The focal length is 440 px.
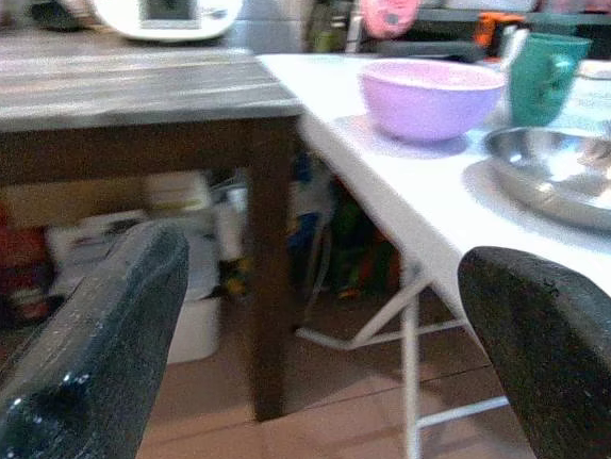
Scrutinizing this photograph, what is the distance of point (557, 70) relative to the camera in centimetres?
42.3

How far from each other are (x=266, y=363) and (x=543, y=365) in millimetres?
806

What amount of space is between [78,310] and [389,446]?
0.96 m

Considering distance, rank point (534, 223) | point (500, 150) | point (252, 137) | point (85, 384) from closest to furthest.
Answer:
point (85, 384), point (534, 223), point (500, 150), point (252, 137)

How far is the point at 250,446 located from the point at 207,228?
19.52 inches

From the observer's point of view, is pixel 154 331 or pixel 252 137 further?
pixel 252 137

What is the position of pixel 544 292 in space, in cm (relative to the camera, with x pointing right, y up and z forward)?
(4.0, -1.1, 7.3)

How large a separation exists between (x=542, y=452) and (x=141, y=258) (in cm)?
7.7

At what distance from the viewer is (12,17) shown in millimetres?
896

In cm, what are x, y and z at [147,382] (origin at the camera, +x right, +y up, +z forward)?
(-2.8, -2.7, 7.6)

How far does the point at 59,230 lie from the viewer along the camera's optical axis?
3.254 feet

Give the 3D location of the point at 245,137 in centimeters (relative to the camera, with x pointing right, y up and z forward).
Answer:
(-7.7, 11.7, 55.5)

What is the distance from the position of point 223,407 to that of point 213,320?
18.9 cm

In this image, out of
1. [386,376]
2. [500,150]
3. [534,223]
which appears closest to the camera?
[534,223]

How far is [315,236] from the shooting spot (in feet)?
3.33

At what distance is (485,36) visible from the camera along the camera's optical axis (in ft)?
2.81

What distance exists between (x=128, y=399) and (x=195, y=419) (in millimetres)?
953

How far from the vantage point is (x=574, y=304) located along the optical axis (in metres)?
0.07

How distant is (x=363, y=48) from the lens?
2.838 ft

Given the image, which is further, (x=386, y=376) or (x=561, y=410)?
(x=386, y=376)

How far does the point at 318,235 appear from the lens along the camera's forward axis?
1.01 m

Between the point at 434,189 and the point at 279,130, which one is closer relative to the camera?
the point at 434,189

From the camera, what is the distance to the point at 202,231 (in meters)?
1.06
